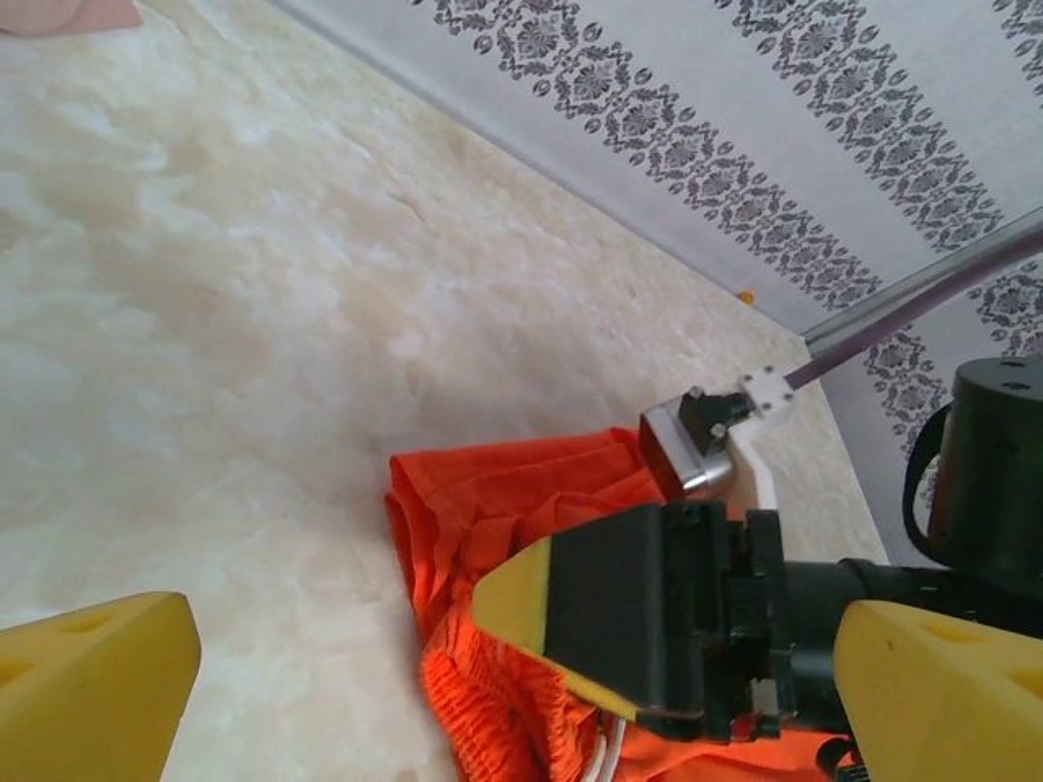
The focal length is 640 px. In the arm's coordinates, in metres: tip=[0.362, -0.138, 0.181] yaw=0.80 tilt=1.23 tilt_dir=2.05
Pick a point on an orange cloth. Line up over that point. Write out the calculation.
Orange cloth: at (468, 505)
Going straight down, the gripper lands at: (147, 756)
Offset right in the image ~ 0.096 m
Offset up in the image ~ 0.109 m
Image right, in the arm's axes = (cos(yaw), sin(yaw)) = (cos(0.80), sin(0.80)) = (0.697, 0.717)
Image up, in the arm's axes = (-sin(yaw), cos(yaw)) = (-0.717, 0.697)
Move = offset right * image right + offset up * image up = 0.096 * (0.697, 0.717) + 0.109 * (-0.717, 0.697) = (-0.011, 0.145) m
Target = tip + move = (0.362, -0.138) + (-0.011, 0.145) = (0.351, 0.007) m
Length of the move = sqrt((-0.011)**2 + 0.145**2) = 0.145 m
Lined up already (within 0.02 m)? 0.145 >= 0.02, so no
